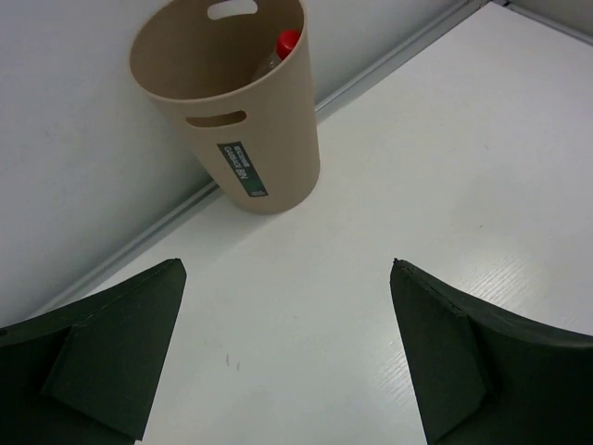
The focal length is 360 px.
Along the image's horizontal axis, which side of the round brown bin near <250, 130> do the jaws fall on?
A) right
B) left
A
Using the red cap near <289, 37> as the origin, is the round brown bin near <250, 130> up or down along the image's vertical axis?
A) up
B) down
B
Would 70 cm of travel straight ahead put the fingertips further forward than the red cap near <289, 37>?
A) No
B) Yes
B
